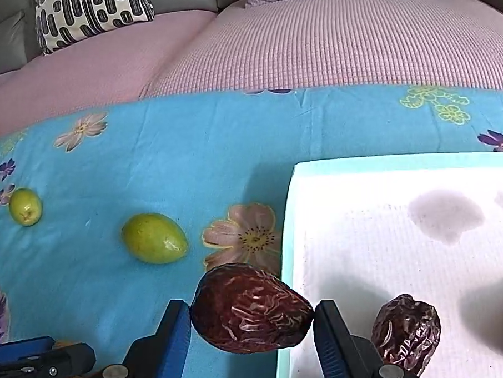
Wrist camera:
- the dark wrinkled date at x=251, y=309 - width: 0.043 m.
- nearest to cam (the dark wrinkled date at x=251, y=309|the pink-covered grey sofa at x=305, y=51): The dark wrinkled date.
